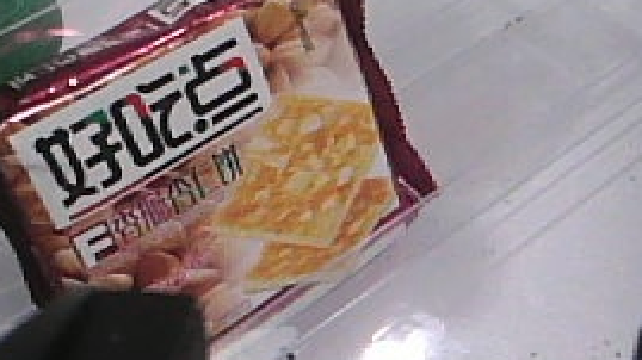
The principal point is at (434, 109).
What is the 3D position of the maroon cracker packet relative to the camera, given as x, y, z in m with axes x right, y down, z forward?
(-0.070, 0.014, 0.379)
